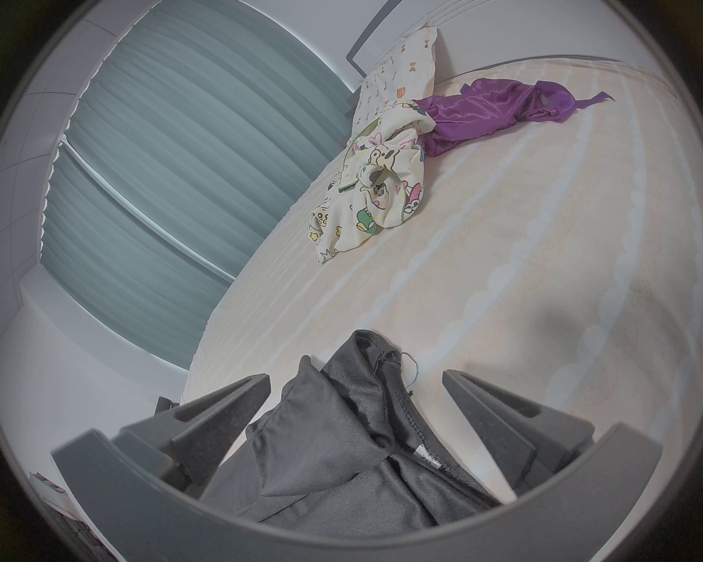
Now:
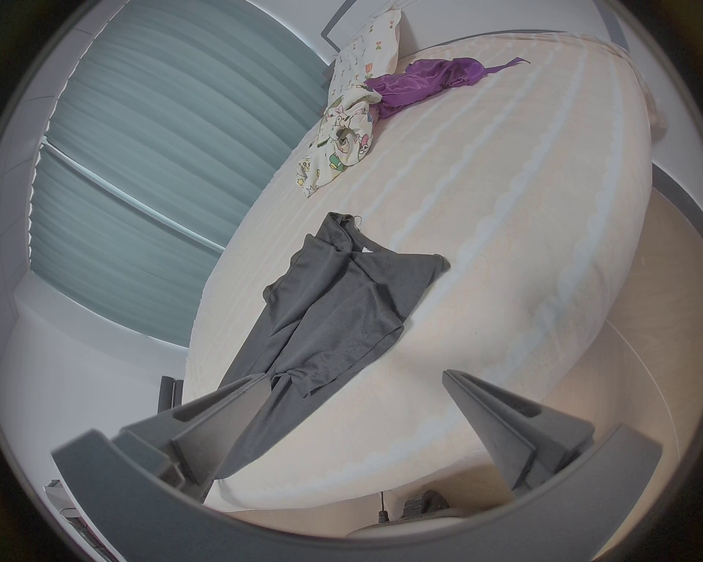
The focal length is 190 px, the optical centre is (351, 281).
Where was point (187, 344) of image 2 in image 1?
[187, 366]
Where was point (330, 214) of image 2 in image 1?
[356, 335]
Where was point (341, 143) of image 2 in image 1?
[376, 192]
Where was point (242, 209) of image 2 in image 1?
[254, 239]
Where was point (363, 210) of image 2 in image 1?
[419, 346]
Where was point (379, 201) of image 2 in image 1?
[455, 340]
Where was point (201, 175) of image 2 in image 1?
[215, 199]
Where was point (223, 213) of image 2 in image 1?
[235, 241]
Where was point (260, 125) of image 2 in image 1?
[279, 152]
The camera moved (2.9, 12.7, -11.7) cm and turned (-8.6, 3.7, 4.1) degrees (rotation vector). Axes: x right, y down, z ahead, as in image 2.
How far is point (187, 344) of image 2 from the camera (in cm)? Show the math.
Same point in image 1: (187, 366)
Lens distortion: too large to triangulate
Depth by eye ≈ 190.1 cm
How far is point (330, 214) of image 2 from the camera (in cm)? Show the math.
Same point in image 1: (356, 335)
Lens distortion: small
Corrected for the turn = (356, 335) rotated by (8.6, -3.7, -4.1) degrees = (346, 305)
Parallax in y = 305 - 214 = 91 px
Pixels from centre = 305 - 281 = 24 px
Depth = (focal length × move down - pixels from centre × move ahead) / parallax = (190 × 12.7 - 24 × (-11.7)) / 91 = (2413 - (-280.8)) / 91 = 2693.8 / 91 = 29.6 cm
